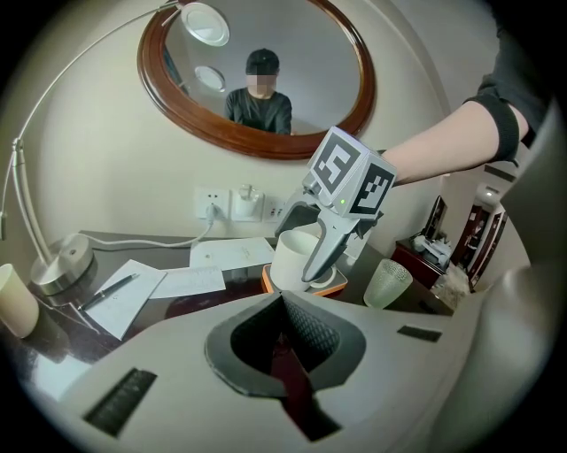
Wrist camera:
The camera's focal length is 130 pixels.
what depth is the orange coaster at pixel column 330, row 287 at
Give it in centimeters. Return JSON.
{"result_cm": 25.5}
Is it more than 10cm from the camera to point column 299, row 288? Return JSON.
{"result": true}
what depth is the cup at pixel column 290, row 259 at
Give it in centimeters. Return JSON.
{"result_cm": 19.9}
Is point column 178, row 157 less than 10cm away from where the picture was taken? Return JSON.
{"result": false}
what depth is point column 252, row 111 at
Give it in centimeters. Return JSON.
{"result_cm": 27.6}
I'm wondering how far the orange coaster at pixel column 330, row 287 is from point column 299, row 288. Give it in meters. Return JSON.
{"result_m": 0.084}
